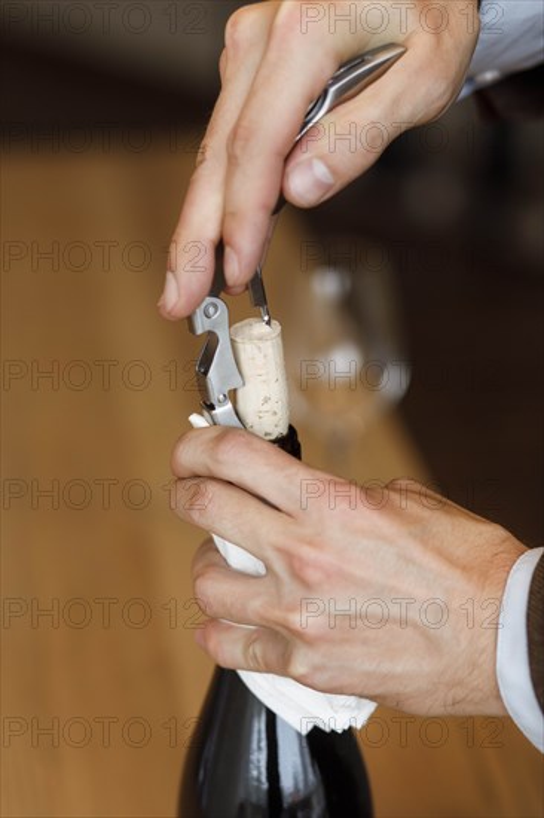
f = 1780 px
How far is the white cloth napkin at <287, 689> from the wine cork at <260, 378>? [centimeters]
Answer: Looks like 12.0 cm.
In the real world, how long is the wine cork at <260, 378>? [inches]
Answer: I'd put the wine cork at <260, 378> at 1.6 in.
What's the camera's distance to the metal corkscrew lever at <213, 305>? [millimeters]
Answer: That's 604 mm.
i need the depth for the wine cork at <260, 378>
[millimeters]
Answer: Approximately 598 mm.
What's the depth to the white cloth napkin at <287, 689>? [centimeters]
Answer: I'd estimate 64.1 cm.
